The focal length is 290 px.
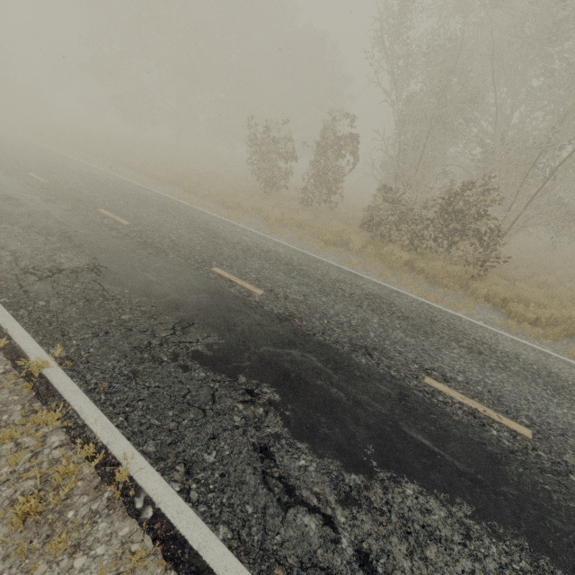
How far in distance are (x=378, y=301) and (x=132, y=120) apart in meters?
31.0

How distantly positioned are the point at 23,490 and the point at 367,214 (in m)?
13.1

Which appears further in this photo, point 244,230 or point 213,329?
point 244,230

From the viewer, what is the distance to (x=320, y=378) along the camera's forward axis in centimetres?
432

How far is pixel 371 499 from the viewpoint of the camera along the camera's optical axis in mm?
2986

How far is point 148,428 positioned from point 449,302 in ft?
27.5

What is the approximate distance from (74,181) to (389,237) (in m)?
12.9

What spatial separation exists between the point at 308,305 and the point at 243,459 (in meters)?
3.55

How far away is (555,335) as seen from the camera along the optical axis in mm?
7594

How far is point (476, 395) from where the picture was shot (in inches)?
183

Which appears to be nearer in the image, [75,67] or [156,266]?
[156,266]

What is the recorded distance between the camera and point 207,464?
302 centimetres

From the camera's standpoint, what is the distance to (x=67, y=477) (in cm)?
280

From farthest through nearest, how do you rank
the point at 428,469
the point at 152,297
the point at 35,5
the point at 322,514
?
the point at 35,5 → the point at 152,297 → the point at 428,469 → the point at 322,514

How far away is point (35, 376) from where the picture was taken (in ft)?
11.8

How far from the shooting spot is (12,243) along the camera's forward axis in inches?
246

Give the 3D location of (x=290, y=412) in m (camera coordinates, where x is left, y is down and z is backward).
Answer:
(-0.04, 1.62, -3.72)

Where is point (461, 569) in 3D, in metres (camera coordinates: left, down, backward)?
(-1.57, 2.55, -2.60)

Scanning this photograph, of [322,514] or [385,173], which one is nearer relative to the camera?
[322,514]

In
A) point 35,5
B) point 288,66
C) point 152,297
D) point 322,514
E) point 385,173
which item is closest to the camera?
point 322,514

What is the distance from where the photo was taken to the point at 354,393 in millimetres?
4184

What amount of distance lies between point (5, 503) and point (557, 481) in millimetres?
5945

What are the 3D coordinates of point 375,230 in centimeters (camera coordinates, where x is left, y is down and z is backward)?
(-412, -269, -1353)
